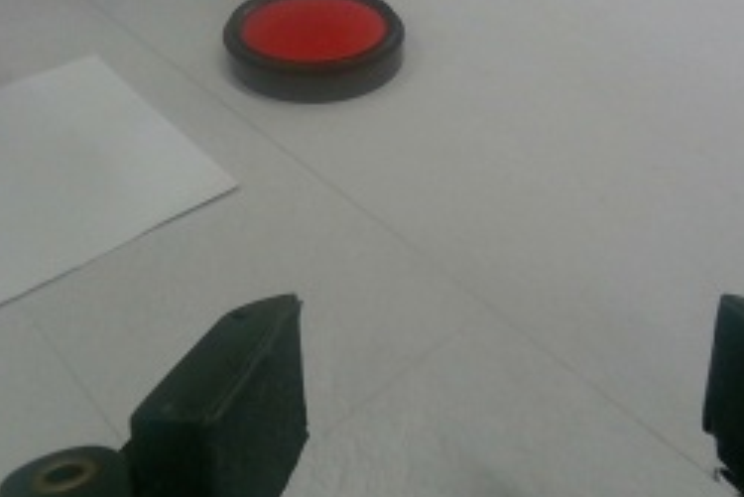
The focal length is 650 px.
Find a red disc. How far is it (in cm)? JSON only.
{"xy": [310, 28], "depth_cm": 24.9}
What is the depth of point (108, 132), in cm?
22.1
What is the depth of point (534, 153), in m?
0.224
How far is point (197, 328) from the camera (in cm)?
16.9
